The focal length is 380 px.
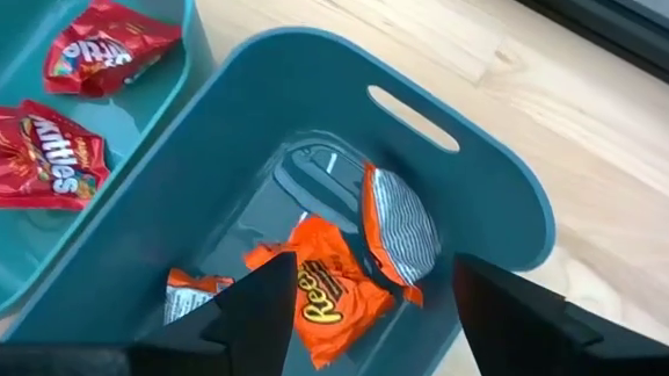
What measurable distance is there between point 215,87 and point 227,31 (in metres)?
0.106

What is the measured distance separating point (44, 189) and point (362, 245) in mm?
170

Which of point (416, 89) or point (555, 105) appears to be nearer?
point (416, 89)

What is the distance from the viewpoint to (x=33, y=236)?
210 mm

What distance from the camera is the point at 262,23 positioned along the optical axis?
235 millimetres

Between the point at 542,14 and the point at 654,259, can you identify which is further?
the point at 542,14

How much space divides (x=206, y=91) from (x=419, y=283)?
14.1cm

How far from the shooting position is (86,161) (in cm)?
21.1

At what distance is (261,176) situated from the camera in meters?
0.213

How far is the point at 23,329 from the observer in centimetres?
13.5

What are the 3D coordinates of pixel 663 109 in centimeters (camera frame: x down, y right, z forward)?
(-4.7, 19.8, 22.1)

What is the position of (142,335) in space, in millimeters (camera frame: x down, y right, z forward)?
(80, -104, 201)

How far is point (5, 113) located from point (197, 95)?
0.148 m

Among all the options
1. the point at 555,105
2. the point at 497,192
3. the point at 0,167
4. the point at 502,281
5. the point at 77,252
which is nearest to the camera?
the point at 502,281

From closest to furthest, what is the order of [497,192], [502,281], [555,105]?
1. [502,281]
2. [497,192]
3. [555,105]

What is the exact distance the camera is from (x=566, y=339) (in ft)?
0.194

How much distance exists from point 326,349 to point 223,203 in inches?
3.67

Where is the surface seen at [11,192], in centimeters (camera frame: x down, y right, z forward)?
(0.2, -16.5, 19.1)

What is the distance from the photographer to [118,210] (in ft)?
0.467

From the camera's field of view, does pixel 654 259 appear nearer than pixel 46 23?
Yes

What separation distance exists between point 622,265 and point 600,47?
5.19 inches

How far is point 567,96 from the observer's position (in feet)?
0.737

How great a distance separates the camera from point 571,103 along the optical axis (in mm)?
224
